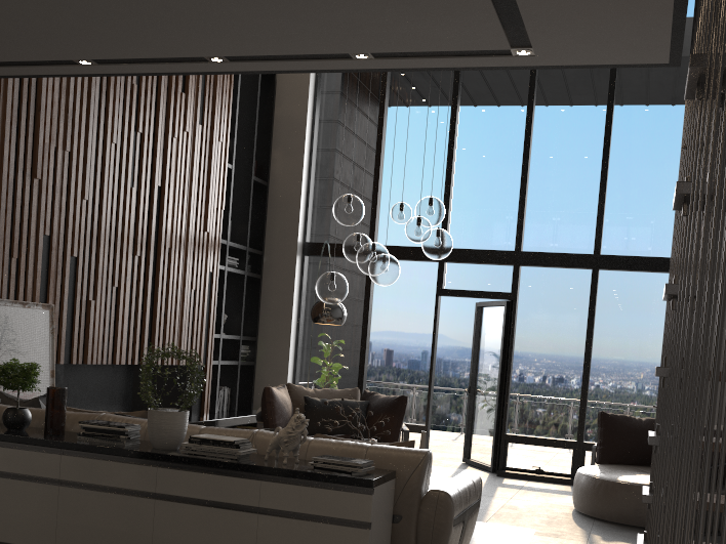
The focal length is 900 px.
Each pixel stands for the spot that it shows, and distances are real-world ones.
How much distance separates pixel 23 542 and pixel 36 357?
2107 mm

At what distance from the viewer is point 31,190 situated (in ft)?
21.6

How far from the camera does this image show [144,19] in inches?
159

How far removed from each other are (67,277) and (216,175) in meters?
2.67

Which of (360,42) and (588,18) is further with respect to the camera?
(360,42)

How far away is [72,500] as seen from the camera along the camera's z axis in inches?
181

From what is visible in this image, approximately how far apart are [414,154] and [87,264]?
15.3 feet

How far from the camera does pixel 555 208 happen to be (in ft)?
33.3

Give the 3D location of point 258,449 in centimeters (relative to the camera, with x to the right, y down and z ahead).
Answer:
(-56, 95, 476)

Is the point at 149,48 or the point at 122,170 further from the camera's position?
the point at 122,170

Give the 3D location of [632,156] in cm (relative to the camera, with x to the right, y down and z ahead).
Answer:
(291, -123, 996)

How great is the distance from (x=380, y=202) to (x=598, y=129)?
8.40 feet

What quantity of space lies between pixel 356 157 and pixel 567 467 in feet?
14.4

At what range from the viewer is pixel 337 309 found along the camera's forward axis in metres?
7.84

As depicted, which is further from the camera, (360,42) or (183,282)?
(183,282)

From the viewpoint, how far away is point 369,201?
10813 mm

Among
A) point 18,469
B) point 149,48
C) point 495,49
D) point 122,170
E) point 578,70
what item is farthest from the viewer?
point 578,70

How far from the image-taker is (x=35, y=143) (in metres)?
6.60

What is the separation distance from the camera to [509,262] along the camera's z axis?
10.1 m

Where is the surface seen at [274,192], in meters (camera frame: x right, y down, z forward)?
(-1.06, -0.93, 10.89)

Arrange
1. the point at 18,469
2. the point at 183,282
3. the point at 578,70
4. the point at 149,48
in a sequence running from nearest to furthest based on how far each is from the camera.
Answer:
the point at 149,48, the point at 18,469, the point at 183,282, the point at 578,70

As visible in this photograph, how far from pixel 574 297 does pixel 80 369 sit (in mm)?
5299

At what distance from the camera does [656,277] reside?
9.74 meters
